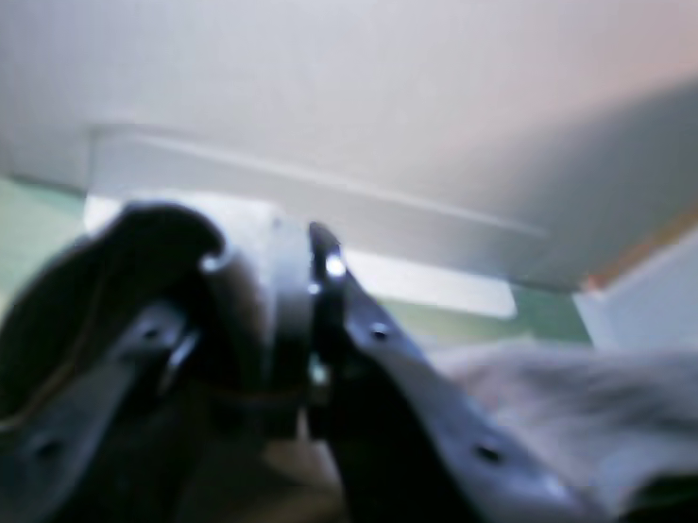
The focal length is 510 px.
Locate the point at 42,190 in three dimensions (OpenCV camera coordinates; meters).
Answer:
(-0.328, -0.078, 0.510)

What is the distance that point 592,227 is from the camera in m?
0.68

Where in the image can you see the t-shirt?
(597, 396)

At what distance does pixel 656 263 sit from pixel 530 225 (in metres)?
0.21

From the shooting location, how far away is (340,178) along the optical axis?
563mm

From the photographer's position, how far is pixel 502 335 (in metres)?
0.69

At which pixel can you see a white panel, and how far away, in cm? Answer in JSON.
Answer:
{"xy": [408, 64], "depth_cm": 47.1}

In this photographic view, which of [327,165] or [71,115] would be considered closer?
[71,115]

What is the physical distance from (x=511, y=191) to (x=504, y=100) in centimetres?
12.5

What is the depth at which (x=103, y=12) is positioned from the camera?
395mm

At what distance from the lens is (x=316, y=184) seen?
0.56 metres

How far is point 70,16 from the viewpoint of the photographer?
39.3 cm

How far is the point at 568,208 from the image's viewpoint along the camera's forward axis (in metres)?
0.65

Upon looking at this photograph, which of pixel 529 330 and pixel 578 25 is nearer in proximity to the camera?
pixel 578 25

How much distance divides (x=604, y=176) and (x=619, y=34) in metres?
0.17

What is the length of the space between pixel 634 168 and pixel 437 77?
0.866ft

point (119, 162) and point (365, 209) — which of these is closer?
point (119, 162)

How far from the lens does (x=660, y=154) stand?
1.970 ft

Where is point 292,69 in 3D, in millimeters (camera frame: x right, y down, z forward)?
(-52, -168, 457)
